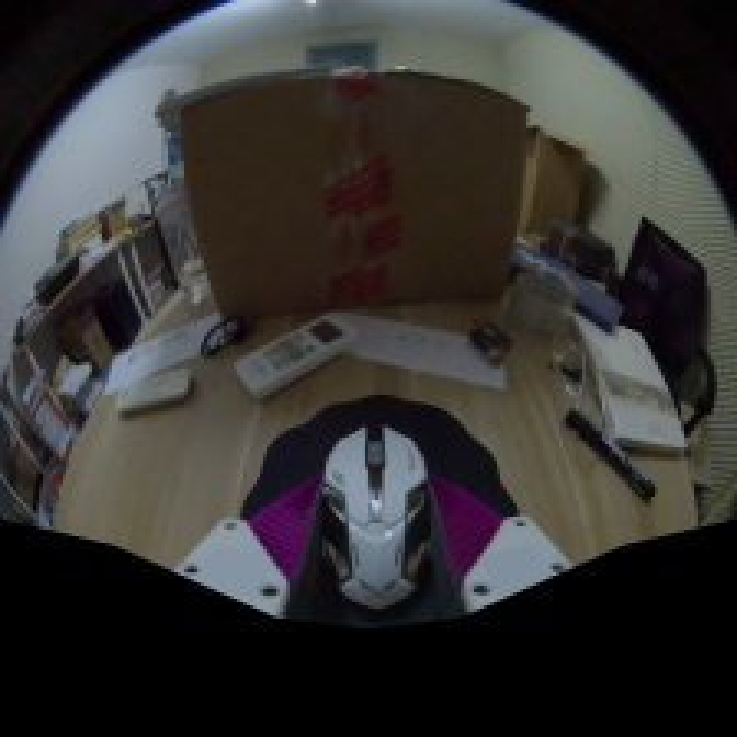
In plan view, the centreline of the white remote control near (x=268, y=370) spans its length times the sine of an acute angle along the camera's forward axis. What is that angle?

39 degrees

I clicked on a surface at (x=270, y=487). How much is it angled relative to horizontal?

0 degrees

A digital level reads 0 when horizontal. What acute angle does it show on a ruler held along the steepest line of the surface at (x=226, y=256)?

89 degrees

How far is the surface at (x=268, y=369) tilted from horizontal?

3 degrees

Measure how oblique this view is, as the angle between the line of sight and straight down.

46 degrees

